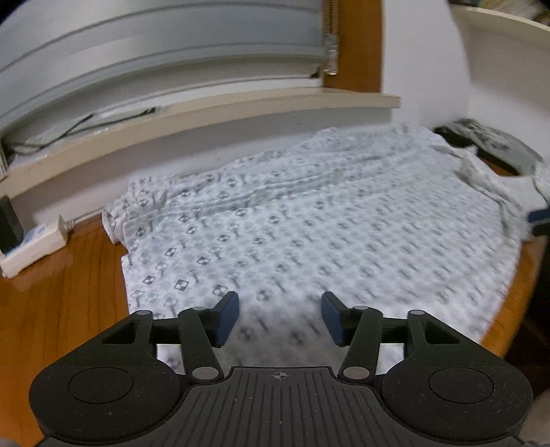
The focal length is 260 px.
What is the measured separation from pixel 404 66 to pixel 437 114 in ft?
0.815

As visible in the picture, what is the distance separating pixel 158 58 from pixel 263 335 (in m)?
0.417

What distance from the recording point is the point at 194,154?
37.2 centimetres

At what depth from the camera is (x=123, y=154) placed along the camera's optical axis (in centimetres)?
31.1

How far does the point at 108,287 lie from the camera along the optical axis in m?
0.203

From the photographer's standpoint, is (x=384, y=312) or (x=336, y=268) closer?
(x=384, y=312)

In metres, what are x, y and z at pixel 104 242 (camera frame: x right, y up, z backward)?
(-0.210, -0.008, -0.257)

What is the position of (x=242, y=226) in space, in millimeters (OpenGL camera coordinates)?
(-40, 10, -266)

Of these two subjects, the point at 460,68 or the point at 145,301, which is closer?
the point at 145,301

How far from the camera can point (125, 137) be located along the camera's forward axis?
0.267 meters

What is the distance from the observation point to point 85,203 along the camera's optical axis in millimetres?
309

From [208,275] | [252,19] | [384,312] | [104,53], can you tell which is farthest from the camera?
[252,19]

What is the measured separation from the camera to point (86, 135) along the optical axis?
259mm

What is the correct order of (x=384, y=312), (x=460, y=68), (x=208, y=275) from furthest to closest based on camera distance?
1. (x=460, y=68)
2. (x=208, y=275)
3. (x=384, y=312)

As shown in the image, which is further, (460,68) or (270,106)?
(460,68)

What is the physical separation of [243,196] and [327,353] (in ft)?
0.644

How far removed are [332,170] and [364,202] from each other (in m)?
0.067

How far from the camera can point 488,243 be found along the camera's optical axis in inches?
9.36

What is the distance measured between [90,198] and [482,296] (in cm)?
50.2

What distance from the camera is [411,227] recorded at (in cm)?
26.4

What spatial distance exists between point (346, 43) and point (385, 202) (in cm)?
36.2

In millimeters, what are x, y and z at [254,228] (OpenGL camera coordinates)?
(-27, 8, -264)

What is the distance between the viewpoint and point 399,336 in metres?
0.091
